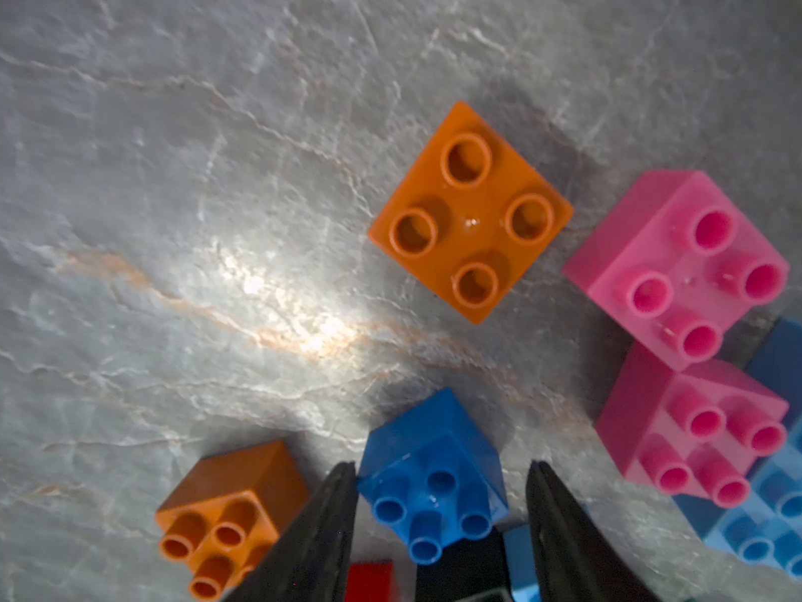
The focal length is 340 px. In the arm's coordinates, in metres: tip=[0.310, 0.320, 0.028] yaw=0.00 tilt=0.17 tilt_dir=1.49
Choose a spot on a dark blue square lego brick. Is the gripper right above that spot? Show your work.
Dark blue square lego brick: pixel (431, 473)
Where the gripper would land: (441, 485)
Error right in the image ≈ -0.003 m
Error up in the image ≈ 0.010 m
Image right, in the arm's axes = (cos(yaw), sin(yaw)) = (cos(0.00), sin(0.00)) = (1.000, 0.000)
Image up, in the arm's axes = (-sin(yaw), cos(yaw)) = (0.000, 1.000)
Move = error right * image right + error up * image up = -0.003 * (1.000, 0.000) + 0.010 * (0.000, 1.000) = (-0.003, 0.010) m
New position = tip + move = (0.310, 0.320) + (-0.003, 0.010) = (0.307, 0.330) m
Distance to move = sqrt((-0.003)^2 + 0.010^2) = 0.010 m
Lined up (within 0.02 m)? 0.010 < 0.02, so yes
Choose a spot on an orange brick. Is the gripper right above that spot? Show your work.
Orange brick: pixel (471, 218)
Where the gripper would land: (441, 485)
Error right in the image ≈ 0.005 m
Error up in the image ≈ 0.069 m
Image right, in the arm's axes = (cos(yaw), sin(yaw)) = (cos(0.00), sin(0.00)) = (1.000, 0.000)
Image up, in the arm's axes = (-sin(yaw), cos(yaw)) = (0.000, 1.000)
Move = error right * image right + error up * image up = 0.005 * (1.000, 0.000) + 0.069 * (0.000, 1.000) = (0.005, 0.069) m
New position = tip + move = (0.310, 0.320) + (0.005, 0.069) = (0.315, 0.389) m
Distance to move = sqrt(0.005^2 + 0.069^2) = 0.069 m
Lined up (within 0.02 m)? 0.069 >= 0.02, so no
